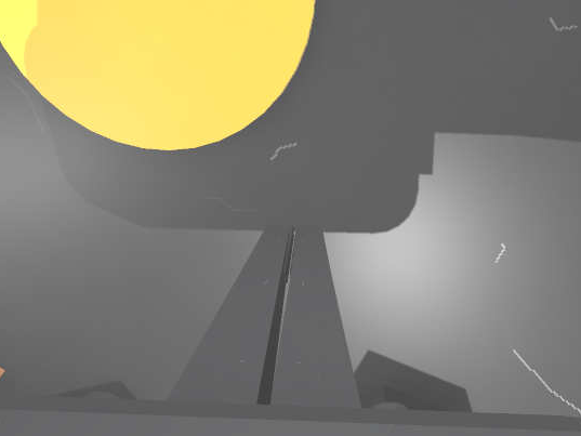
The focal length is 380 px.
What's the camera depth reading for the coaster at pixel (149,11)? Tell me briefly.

Somewhere near 101 mm.

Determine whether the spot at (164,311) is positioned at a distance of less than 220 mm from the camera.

yes

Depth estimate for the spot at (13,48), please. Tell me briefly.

It's roughly 109 mm from the lens.

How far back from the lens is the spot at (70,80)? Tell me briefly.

Depth: 110 mm.

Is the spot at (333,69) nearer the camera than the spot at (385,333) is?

yes

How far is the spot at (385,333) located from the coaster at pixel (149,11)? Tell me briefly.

Around 124 mm.

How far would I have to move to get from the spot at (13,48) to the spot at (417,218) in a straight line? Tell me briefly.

125 mm

